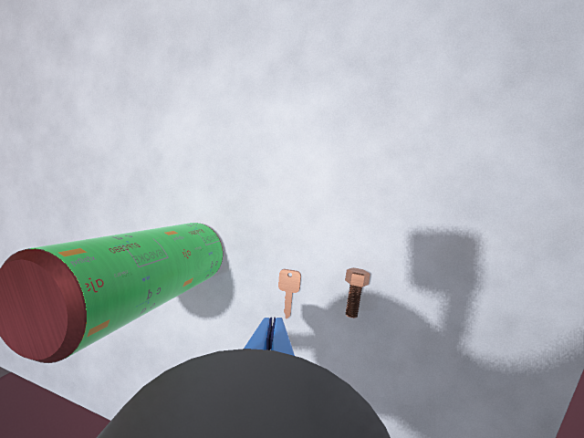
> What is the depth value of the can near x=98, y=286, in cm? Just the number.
12.4
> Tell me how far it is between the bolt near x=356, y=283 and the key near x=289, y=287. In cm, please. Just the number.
5.7
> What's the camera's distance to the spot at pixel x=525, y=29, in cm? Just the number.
18.0
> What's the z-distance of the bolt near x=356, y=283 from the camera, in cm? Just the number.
20.3
